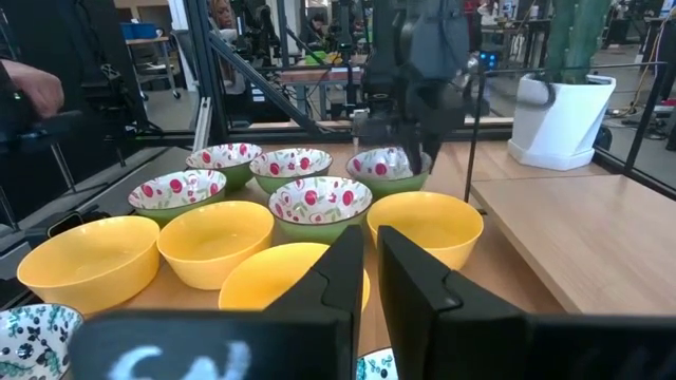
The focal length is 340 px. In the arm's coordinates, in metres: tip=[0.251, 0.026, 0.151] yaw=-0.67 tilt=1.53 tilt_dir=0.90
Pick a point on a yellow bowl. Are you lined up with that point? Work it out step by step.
Yellow bowl: pixel (212, 238)
Going straight down, the gripper lands: below the picture
Offset right in the picture ≈ -0.168 m
Offset up in the picture ≈ 0.266 m
Picture right, in the arm's axes = (cos(yaw), sin(yaw)) = (cos(-0.67), sin(-0.67)) = (0.784, -0.621)
Picture up, in the arm's axes = (-sin(yaw), cos(yaw)) = (0.621, 0.784)
Move = offset right × picture right + offset up × picture up = -0.168 × (0.784, -0.621) + 0.266 × (0.621, 0.784) = (0.033, 0.313) m
Target = tip + move = (0.251, 0.026) + (0.033, 0.313) = (0.284, 0.339) m
Length of the move = √(0.033² + 0.313²) = 0.315 m
Lined up (within 0.02 m)? 0.315 ≥ 0.02, so no
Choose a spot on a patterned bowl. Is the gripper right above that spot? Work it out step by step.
Patterned bowl: pixel (318, 205)
Going straight down, the gripper lands: below the picture
Offset right in the picture ≈ -0.038 m
Offset up in the picture ≈ 0.306 m
Picture right, in the arm's axes = (cos(yaw), sin(yaw)) = (cos(-0.67), sin(-0.67)) = (0.784, -0.621)
Picture up, in the arm's axes = (-sin(yaw), cos(yaw)) = (0.621, 0.784)
Move = offset right × picture right + offset up × picture up = -0.038 × (0.784, -0.621) + 0.306 × (0.621, 0.784) = (0.160, 0.264) m
Target = tip + move = (0.251, 0.026) + (0.160, 0.264) = (0.411, 0.290) m
Length of the move = √(0.160² + 0.264²) = 0.309 m
Lined up (within 0.02 m)? 0.309 ≥ 0.02, so no
